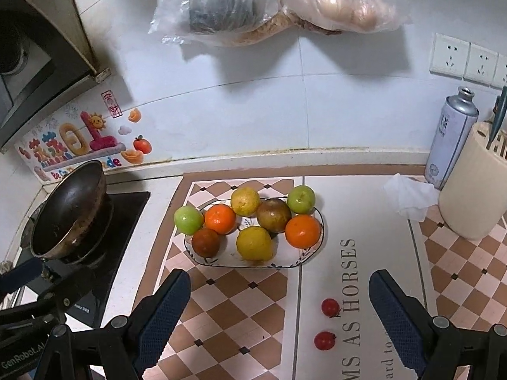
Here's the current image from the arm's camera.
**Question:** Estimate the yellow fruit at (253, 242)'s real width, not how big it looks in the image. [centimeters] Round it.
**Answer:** 6cm

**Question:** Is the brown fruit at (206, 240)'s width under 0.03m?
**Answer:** no

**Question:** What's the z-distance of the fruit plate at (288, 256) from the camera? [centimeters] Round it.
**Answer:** 42cm

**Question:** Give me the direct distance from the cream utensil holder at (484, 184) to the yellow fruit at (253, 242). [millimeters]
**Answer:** 418mm

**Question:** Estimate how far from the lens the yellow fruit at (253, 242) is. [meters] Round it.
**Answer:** 0.39m

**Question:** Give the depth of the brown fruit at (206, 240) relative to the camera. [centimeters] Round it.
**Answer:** 41cm

